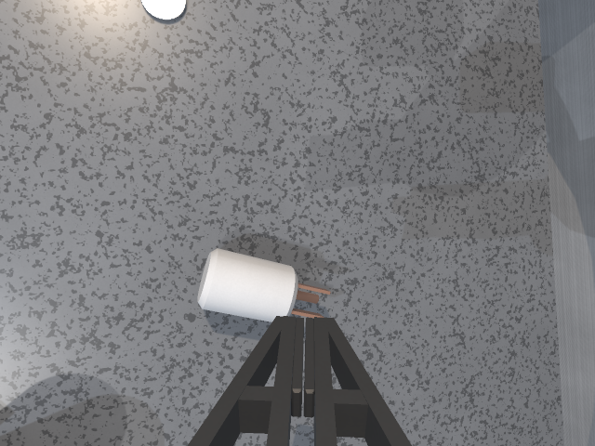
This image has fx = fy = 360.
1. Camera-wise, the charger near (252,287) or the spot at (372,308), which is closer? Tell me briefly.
The charger near (252,287), by the look of it.
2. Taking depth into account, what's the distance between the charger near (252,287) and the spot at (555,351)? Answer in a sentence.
The distance is about 22.9 cm.
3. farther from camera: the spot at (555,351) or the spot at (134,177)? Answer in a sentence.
The more distant is the spot at (555,351).
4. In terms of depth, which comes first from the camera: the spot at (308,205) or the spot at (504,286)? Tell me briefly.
The spot at (308,205), it seems.
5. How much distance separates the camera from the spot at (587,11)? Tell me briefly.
32.7 cm, roughly.
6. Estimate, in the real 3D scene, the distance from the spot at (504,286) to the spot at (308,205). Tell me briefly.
Just about 14.6 cm.
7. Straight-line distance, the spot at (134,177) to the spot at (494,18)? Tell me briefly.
23.7 cm
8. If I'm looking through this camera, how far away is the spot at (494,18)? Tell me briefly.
Close to 22.7 cm.
